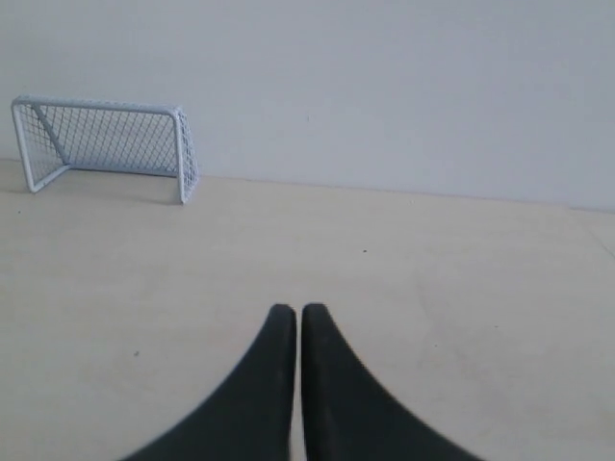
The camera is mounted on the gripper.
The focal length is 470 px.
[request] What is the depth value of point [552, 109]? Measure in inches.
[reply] 24.3
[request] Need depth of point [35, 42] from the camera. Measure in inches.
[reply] 23.7
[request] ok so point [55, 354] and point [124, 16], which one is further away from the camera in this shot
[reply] point [124, 16]
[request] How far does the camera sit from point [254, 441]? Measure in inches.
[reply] 2.5
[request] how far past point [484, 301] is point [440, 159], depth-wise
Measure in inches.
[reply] 7.1
